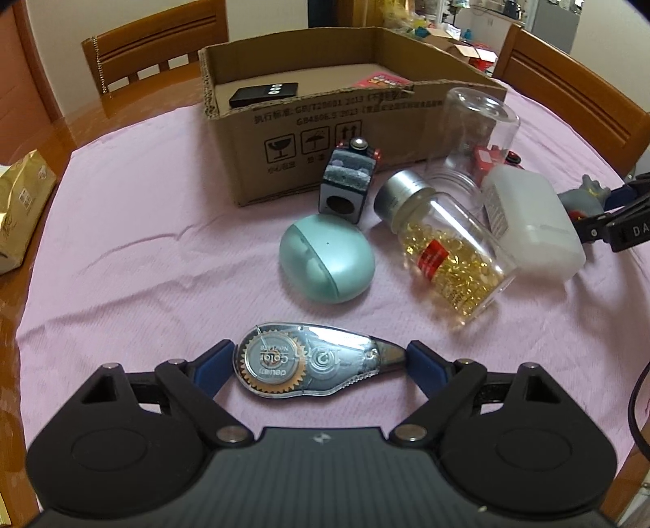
If the capsule bottle near 443,252 were pushed straight away from the black remote, which way would it move from the camera's view, left or right?
[1] left [2] right
[2]
Is the black remote's pixel column index in the image higher than the capsule bottle near 443,252's?
[1] yes [2] no
[2]
Suppose a laser rangefinder on the camera measures both. Which reflection returns later, the small dark cube near 345,183 or the black remote?
[1] the small dark cube [2] the black remote
[2]
Would it be correct to say the black remote sits farther from the lens than the capsule bottle near 443,252?
[1] no [2] yes
[2]
